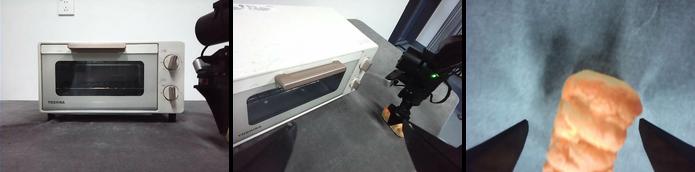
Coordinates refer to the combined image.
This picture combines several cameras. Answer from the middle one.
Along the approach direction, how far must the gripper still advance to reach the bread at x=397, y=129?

31.3 cm

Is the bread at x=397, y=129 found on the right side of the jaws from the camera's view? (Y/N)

Y

